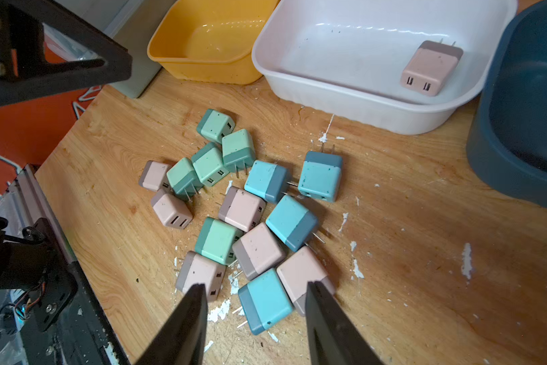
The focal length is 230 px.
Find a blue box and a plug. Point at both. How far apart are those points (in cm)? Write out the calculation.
Blue box: at (266, 303), depth ≈ 21.8 cm
Plug: at (429, 68), depth ≈ 24.5 cm
Offset across the image ≈ 28.5 cm
Depth offset = 24.5 − 21.8 = 2.7 cm
Total distance = √(offset across the image² + depth offset²) = √(28.5² + 2.7²) = 28.6 cm
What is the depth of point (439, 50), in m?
0.248
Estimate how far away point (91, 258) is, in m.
0.364
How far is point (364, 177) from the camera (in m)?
0.255
